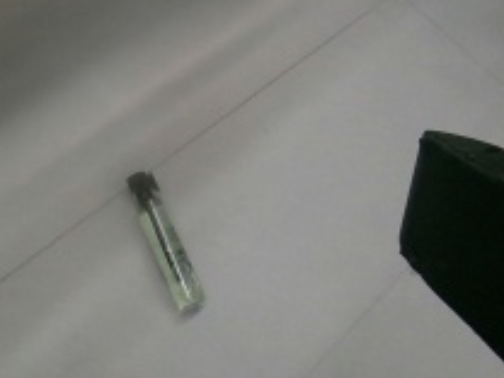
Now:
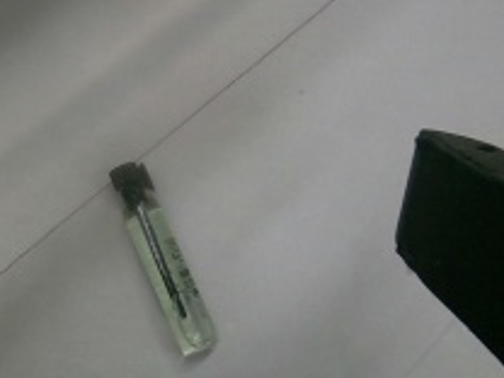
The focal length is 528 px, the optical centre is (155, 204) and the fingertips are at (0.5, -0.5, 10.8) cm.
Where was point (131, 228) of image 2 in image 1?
[142, 220]
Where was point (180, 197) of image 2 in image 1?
[178, 199]
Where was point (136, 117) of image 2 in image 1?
[146, 143]
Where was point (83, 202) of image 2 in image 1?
[103, 203]
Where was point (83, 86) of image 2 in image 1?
[107, 120]
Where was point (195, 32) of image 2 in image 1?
[190, 85]
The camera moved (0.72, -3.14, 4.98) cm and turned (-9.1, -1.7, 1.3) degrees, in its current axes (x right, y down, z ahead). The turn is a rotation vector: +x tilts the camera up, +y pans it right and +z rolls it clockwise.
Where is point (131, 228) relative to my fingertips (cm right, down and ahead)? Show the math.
In image 1: (142, 220)
Lens distortion: small
Without the rotation = (142, 220) rotated by (9.1, 1.7, -1.3) degrees = (157, 136)
Disparity in y = 136 − 228 = -92 px
Pixels from centre = 136 − 204 = -68 px
Depth = (focal length × move down − pixels from centre × move ahead) / disparity = (528 × (-3.14) − (-68) × 4.98) / (-92) = (-1657.92 − (-338.64)) / (-92) = -1319.28 / (-92) = 14.3 cm
Right of the camera = (x − centre x) × depth / focal length = (131 − 155) × 14.3 / 528 = -0.7 cm
Down from the camera = (y − centre y) × depth / focal length = (228 − 204) × 14.3 / 528 = 0.7 cm
Offset = (right, down, depth) − fingertips = (-0.7, 0.7, 14.3) − (0.5, -0.5, 10.8) = (-1.2, 1.2, 3.5) cm
Between the fingers? no
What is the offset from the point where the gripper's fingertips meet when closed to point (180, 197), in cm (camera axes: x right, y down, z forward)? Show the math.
In image 1: (178, 199)
Lens distortion: small
Without the rotation = (178, 199) rotated by (9.1, 1.7, -1.3) degrees = (193, 113)
Disparity in y = 113 − 197 = -84 px
Pixels from centre = 113 − 204 = -91 px
Depth = (focal length × move down − pixels from centre × move ahead) / disparity = (528 × (-3.14) − (-91) × 4.98) / (-84) = (-1657.92 − (-453.18)) / (-84) = -1204.74 / (-84) = 14.3 cm
Right of the camera = (x − centre x) × depth / focal length = (180 − 155) × 14.3 / 528 = 0.7 cm
Down from the camera = (y − centre y) × depth / focal length = (197 − 204) × 14.3 / 528 = -0.2 cm
Offset = (right, down, depth) − fingertips = (0.7, -0.2, 14.3) − (0.5, -0.5, 10.8) = (0.2, 0.3, 3.5) cm
Between the fingers? no
